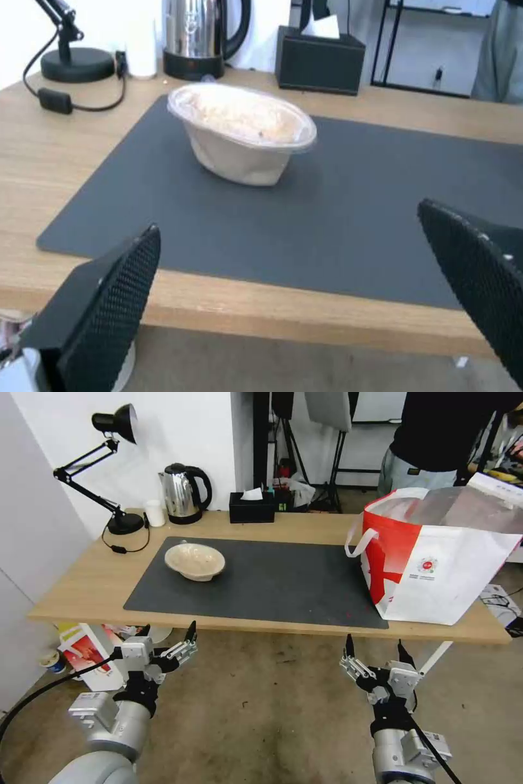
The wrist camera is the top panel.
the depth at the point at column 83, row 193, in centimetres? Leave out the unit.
37.1
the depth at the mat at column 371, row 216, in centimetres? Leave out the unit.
39.9
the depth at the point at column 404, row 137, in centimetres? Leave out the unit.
60.7
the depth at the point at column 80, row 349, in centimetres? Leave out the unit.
7.3
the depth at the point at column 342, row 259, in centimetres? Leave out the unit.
33.3
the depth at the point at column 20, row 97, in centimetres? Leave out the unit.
56.6
